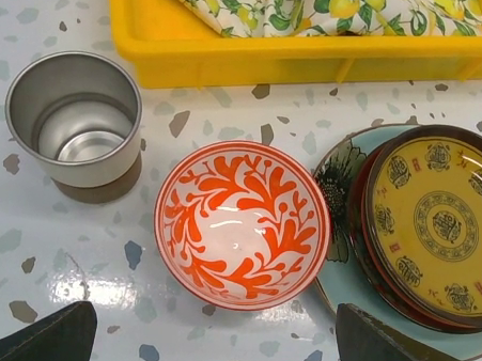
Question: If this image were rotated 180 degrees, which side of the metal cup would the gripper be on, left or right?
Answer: Left.

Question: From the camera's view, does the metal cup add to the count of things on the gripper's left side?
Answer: Yes.

